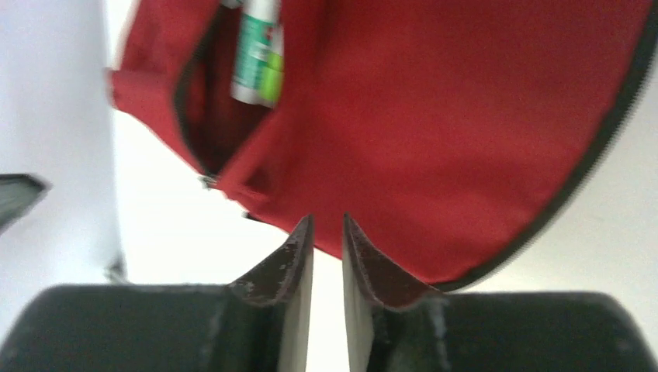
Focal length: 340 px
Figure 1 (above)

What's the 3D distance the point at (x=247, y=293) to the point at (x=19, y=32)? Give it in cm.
65.5
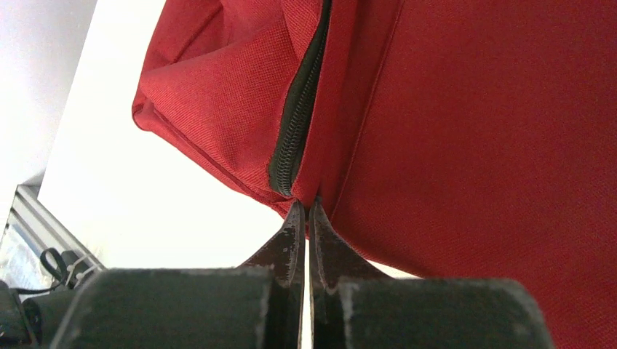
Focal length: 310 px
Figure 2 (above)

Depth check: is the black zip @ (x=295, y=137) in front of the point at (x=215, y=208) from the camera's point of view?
Yes
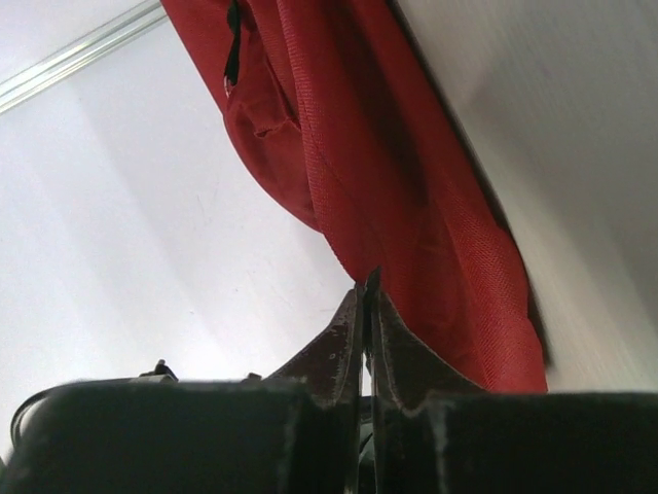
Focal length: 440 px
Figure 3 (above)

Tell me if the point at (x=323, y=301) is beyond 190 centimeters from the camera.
No
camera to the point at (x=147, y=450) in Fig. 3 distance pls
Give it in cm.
3.2
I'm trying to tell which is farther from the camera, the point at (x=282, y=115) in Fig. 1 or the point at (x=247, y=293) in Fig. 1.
point at (x=282, y=115) in Fig. 1
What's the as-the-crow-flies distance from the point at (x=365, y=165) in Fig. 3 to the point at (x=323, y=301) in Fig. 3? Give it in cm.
69.6
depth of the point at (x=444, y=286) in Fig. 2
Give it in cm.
3.3
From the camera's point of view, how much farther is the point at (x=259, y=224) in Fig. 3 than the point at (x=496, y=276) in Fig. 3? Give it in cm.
68.5
